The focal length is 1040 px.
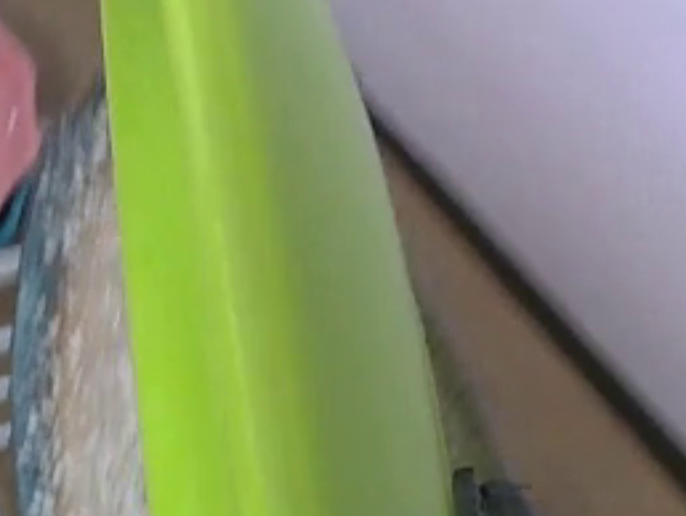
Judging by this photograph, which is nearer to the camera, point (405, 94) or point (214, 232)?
point (214, 232)

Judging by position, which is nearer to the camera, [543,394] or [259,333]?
[259,333]

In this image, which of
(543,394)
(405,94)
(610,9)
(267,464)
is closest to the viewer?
(267,464)

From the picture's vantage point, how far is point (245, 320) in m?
0.061

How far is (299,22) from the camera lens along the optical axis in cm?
7.9

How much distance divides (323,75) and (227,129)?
0.015m

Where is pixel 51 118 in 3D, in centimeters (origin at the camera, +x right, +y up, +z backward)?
(-15.4, 7.5, -55.4)

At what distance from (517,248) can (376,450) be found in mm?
544

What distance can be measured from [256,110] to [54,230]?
0.288 metres

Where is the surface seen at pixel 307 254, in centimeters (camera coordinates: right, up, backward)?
(-0.2, 0.0, -6.6)

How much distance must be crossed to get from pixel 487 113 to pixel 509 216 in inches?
2.44

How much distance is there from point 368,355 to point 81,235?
278 mm

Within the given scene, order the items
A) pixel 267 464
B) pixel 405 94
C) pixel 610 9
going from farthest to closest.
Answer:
pixel 405 94 → pixel 610 9 → pixel 267 464

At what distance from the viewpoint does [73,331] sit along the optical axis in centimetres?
35.2

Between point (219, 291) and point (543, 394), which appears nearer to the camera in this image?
point (219, 291)

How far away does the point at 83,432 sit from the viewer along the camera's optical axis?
0.358 metres

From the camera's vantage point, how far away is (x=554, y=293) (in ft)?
1.933

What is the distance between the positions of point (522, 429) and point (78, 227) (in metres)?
0.265

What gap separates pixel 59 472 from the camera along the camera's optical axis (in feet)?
1.220

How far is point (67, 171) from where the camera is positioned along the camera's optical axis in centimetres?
32.3

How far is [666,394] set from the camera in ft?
1.811

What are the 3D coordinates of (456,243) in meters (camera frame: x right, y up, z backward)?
(0.063, 0.009, -0.571)

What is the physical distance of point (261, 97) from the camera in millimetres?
68
